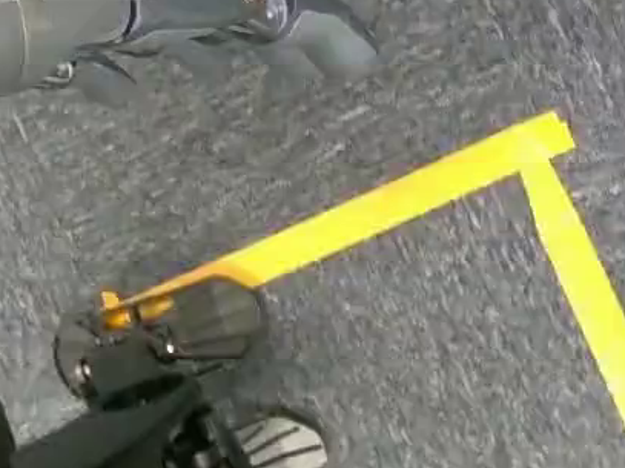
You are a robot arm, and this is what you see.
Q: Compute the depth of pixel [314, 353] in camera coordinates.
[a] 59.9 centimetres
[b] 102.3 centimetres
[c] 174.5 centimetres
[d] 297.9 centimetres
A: [a]
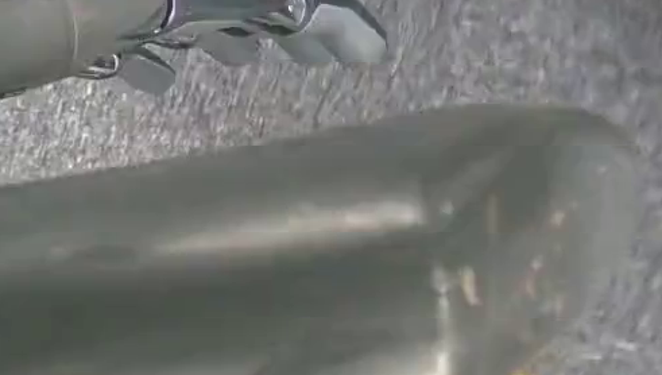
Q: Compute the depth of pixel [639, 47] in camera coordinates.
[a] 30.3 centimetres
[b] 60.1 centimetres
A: [b]
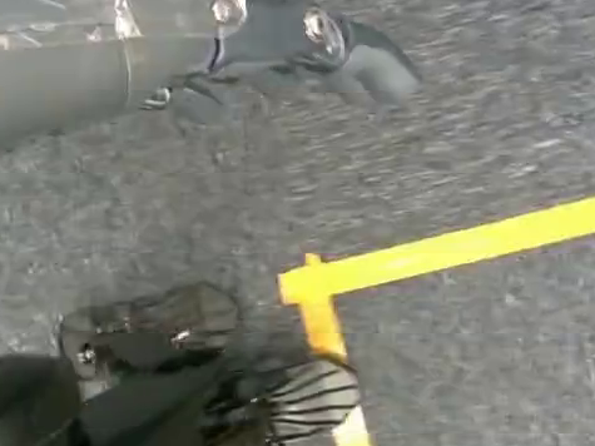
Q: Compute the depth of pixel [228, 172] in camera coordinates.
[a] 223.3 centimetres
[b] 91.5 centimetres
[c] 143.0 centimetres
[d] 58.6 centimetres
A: [d]
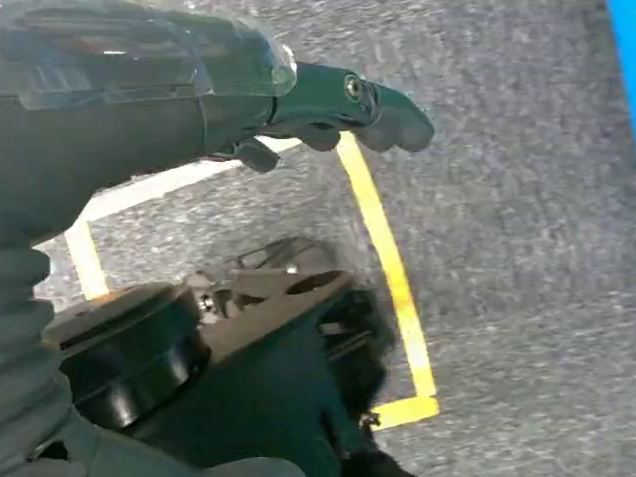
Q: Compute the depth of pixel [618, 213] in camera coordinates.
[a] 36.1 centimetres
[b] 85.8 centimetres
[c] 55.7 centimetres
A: [c]
